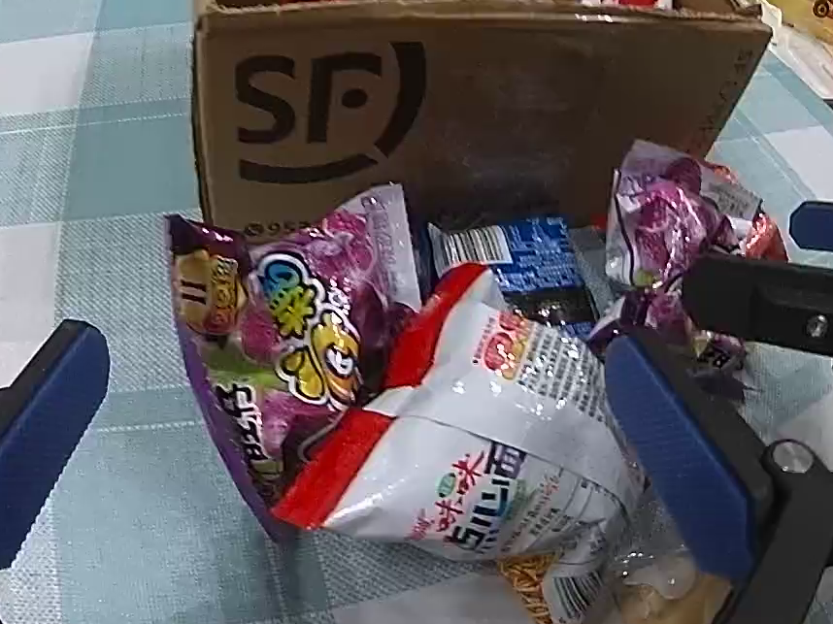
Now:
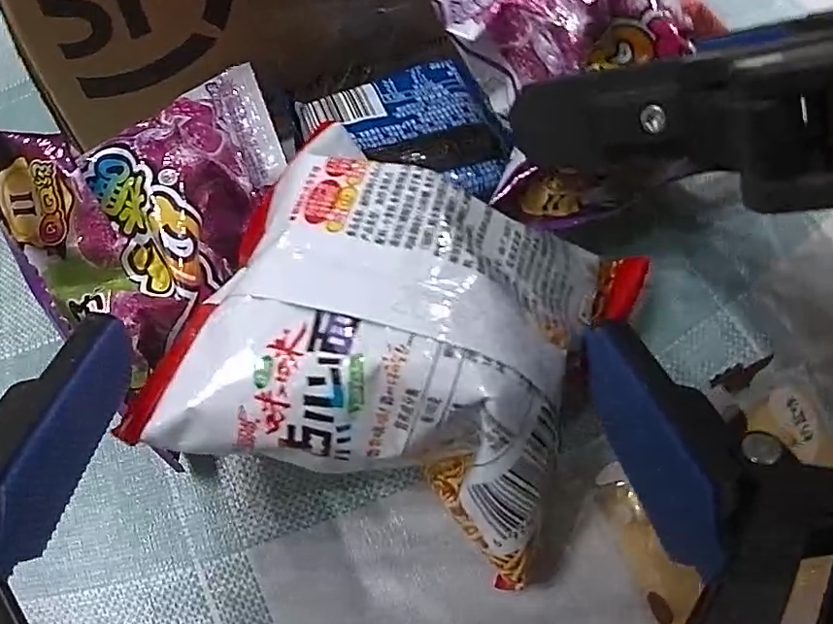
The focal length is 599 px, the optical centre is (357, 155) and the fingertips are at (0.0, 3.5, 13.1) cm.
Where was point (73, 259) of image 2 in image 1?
[231, 351]
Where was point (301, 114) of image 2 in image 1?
[439, 244]
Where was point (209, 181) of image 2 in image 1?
[366, 303]
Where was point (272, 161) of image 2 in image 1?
[404, 282]
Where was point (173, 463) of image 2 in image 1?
[275, 532]
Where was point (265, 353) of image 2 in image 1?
[450, 471]
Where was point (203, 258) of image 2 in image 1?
[355, 375]
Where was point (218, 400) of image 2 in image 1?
[403, 502]
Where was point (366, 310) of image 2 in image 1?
[531, 446]
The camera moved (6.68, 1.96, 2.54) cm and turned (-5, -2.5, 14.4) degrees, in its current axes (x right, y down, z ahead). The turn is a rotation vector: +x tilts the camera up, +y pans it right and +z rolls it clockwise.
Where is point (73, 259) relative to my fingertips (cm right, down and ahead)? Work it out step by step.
In image 1: (231, 351)
Lens distortion: too large to triangulate
Estimated depth ≈ 15.2 cm
Right of the camera ≈ -7.9 cm
Down from the camera ≈ 2.9 cm
From the fingertips = (right, down, depth) - fingertips = (-7.9, 2.9, 15.2) - (0.0, 3.5, 13.1) = (-7.9, -0.6, 2.1) cm
Between the fingers? no
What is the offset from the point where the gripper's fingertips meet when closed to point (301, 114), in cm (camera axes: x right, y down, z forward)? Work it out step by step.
In image 1: (439, 244)
Lens distortion: small
Corrected for the turn = (439, 244) rotated by (5, 2.5, -14.4) degrees = (478, 166)
Disparity in x = 478 - 301 = 177 px
Pixels from centre = 478 - 357 = 121 px
Depth = (focal length · move right - pixels from centre · move ahead) / disparity = (599 · 6.68 - 121 · 2.54) / 177 = (4001.32 - 307.34) / 177 = 3693.98 / 177 = 20.9 cm
Right of the camera = (x - centre x) · depth / focal length = (301 - 357) · 20.9 / 599 = -2.0 cm
Down from the camera = (y - centre y) · depth / focal length = (114 - 155) · 20.9 / 599 = -1.4 cm
From the fingertips = (right, down, depth) - fingertips = (-2.0, -1.4, 20.9) - (0.0, 3.5, 13.1) = (-2.0, -4.9, 7.8) cm
Between the fingers? no
